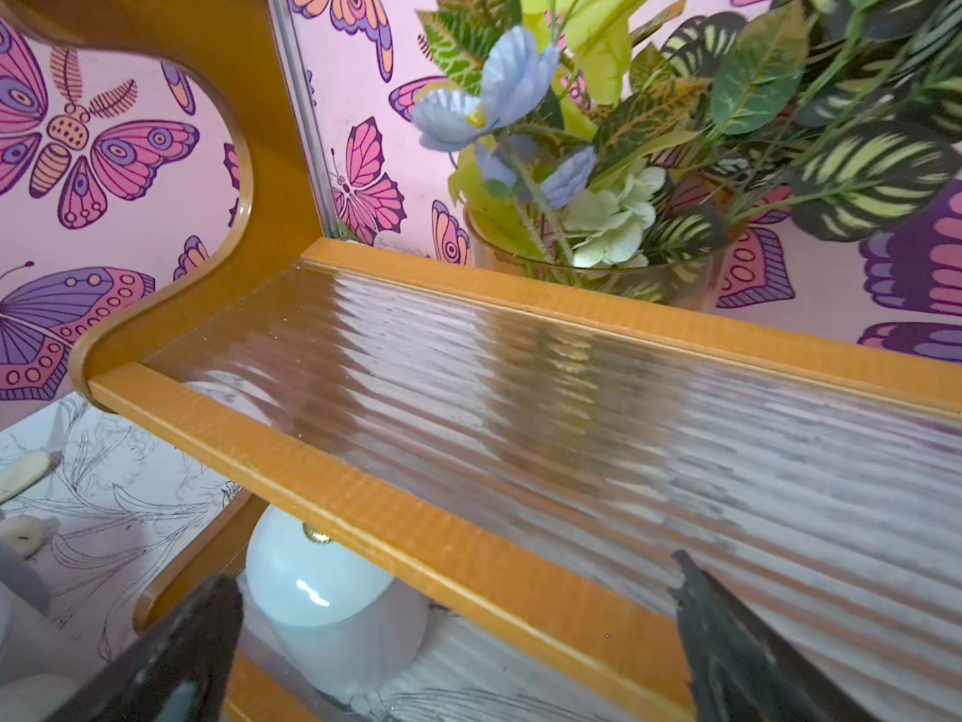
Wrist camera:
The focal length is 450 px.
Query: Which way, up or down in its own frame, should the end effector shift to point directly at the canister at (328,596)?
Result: Down
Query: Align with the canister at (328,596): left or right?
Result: Left
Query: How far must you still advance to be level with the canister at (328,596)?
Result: Approx. 6.1cm
